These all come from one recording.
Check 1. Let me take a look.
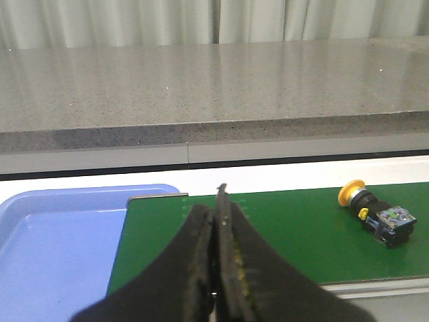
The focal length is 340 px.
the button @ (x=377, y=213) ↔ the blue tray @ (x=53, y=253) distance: 401 mm.
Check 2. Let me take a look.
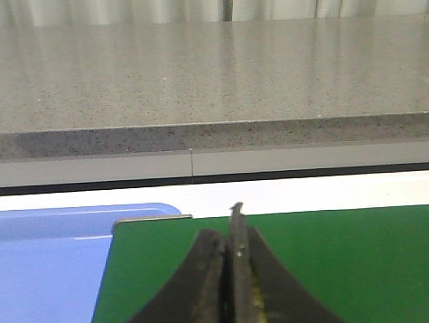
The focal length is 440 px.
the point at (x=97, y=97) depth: 684 mm.
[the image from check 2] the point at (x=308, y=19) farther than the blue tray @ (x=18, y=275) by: 645 mm.
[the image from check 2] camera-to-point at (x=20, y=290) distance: 464 mm.
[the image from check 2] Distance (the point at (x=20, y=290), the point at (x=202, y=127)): 284 mm.
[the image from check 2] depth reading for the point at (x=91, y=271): 483 mm.
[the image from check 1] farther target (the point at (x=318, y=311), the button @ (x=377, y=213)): The button @ (x=377, y=213).
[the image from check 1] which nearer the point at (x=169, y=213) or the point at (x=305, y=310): The point at (x=305, y=310).
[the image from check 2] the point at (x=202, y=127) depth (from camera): 590 mm.
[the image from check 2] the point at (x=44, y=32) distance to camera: 1074 mm.
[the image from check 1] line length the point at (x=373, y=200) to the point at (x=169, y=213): 234 mm.
